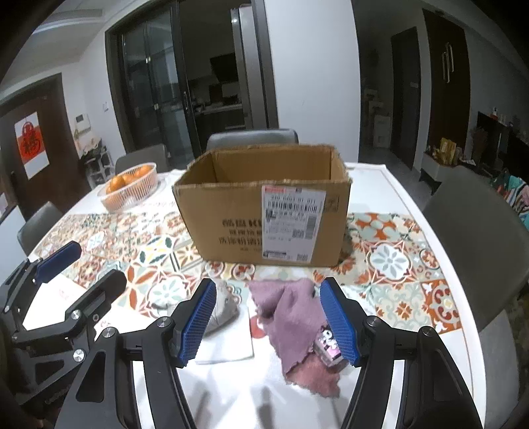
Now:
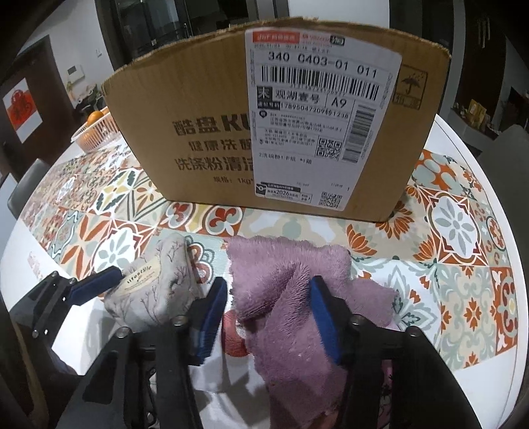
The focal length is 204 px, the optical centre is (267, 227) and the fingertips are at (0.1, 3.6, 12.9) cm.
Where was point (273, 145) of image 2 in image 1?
[272, 233]
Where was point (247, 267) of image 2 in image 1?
[261, 294]
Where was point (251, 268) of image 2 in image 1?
[263, 294]
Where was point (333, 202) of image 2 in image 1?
[304, 258]
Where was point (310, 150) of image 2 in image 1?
[289, 235]
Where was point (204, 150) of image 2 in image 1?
[237, 234]
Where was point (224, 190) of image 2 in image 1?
[245, 254]
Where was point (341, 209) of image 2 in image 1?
[308, 261]
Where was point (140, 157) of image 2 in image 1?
[194, 235]
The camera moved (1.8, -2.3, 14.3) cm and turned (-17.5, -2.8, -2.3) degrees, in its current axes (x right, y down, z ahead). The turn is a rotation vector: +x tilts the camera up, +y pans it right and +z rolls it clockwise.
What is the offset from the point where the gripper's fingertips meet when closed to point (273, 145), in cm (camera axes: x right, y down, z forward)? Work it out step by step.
Same point in image 1: (272, 233)
Lens distortion: too large to triangulate
Depth ≈ 11.9 cm
Right of the camera ≈ 0.4 cm
Down from the camera ≈ -5.0 cm
Offset = (right, down, depth) − fingertips = (0.4, -5.0, 11.9) − (0.1, 3.6, 12.9) = (0.3, -8.6, -1.0) cm
Is that point where the fingertips would close? no
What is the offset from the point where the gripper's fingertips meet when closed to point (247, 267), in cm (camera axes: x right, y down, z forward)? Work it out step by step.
Same point in image 1: (261, 294)
Lens distortion: too large to triangulate
Depth ≈ 13.6 cm
Right of the camera = (x − centre x) × depth / focal length = (247 − 267) × 13.6 / 204 = -1.3 cm
Down from the camera = (y − centre y) × depth / focal length = (267 − 227) × 13.6 / 204 = 2.7 cm
Offset = (right, down, depth) − fingertips = (-1.3, 2.7, 13.6) − (0.1, 3.6, 12.9) = (-1.4, -0.9, 0.7) cm
Is that point where the fingertips would close? maybe
